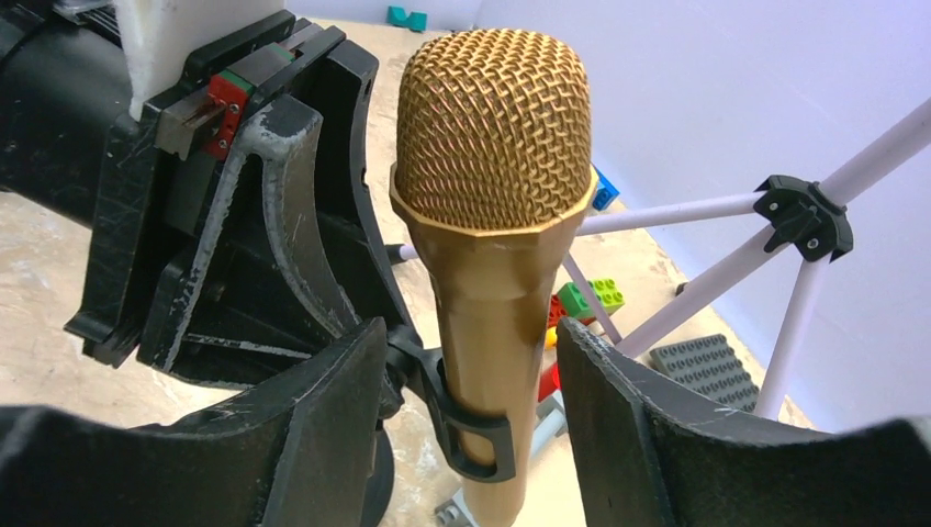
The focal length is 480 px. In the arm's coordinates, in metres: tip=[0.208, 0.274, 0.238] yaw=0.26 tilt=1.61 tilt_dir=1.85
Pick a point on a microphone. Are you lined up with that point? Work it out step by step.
Microphone: at (493, 175)
Where the gripper would land if lowered straight down: (468, 354)
Offset right in the picture ≈ -0.023 m (measured in the arm's xy plane; from this camera angle, the point appears right of the landing spot)
Offset up in the picture ≈ -0.005 m (measured in the arm's xy plane; from this camera angle, the point appears above the landing spot)
Picture right, in the arm's axes = (cos(yaw), sin(yaw)) = (cos(0.26), sin(0.26)) = (0.966, 0.257)
Picture up, in the arm's axes = (-sin(yaw), cos(yaw)) = (-0.257, 0.966)
Move = offset right × picture right + offset up × picture up = -0.023 × (0.966, 0.257) + (-0.005) × (-0.257, 0.966) = (-0.021, -0.011) m
New position = tip + move = (0.208, 0.274) + (-0.021, -0.011) = (0.187, 0.263) m
Distance to move = √((-0.021)² + (-0.011)²) = 0.024 m
Lined up (within 0.02 m)? 0.024 ≥ 0.02, so no
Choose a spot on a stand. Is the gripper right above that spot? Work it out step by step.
Stand: at (803, 208)
Where the gripper would land if lowered straight down: (468, 354)
Offset right in the picture ≈ 0.203 m
Offset up in the picture ≈ 0.142 m
Picture right, in the arm's axes = (cos(yaw), sin(yaw)) = (cos(0.26), sin(0.26)) = (0.966, 0.257)
Picture up, in the arm's axes = (-sin(yaw), cos(yaw)) = (-0.257, 0.966)
Move = offset right × picture right + offset up × picture up = 0.203 × (0.966, 0.257) + 0.142 × (-0.257, 0.966) = (0.160, 0.189) m
New position = tip + move = (0.208, 0.274) + (0.160, 0.189) = (0.368, 0.463) m
Distance to move = √(0.160² + 0.189²) = 0.248 m
Lined up (within 0.02 m)? 0.248 ≥ 0.02, so no
